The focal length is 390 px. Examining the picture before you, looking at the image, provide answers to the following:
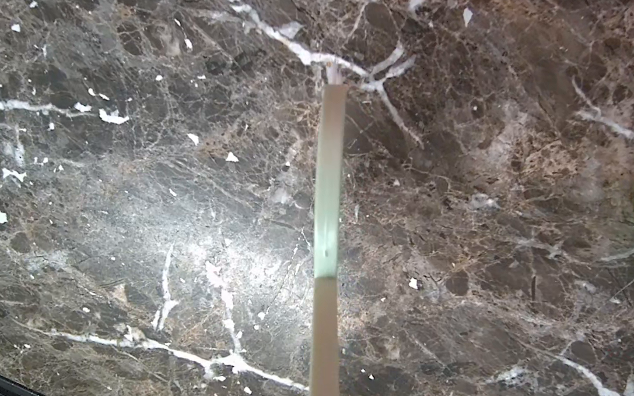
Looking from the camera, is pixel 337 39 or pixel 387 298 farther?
pixel 387 298

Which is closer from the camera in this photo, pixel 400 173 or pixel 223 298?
pixel 400 173

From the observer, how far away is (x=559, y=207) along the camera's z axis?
249 millimetres

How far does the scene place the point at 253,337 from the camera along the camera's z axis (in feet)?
0.973

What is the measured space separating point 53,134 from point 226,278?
154 millimetres

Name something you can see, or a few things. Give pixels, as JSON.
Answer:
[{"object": "brush", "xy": [326, 209]}]

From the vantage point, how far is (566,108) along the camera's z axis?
0.238 m

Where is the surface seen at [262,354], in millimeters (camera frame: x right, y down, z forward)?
(-43, 116, 298)

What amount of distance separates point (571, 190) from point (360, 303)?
0.497 feet

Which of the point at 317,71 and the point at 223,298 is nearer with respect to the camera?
the point at 317,71

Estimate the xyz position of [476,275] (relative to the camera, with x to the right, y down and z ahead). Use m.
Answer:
(0.108, 0.051, 0.264)

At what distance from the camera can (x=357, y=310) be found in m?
0.281

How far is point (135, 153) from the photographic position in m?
0.279

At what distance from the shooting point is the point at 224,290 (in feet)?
0.957

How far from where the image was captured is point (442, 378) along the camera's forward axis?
282 mm

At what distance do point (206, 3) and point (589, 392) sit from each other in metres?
0.357

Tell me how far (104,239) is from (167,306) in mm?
67

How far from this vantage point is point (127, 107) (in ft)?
0.895
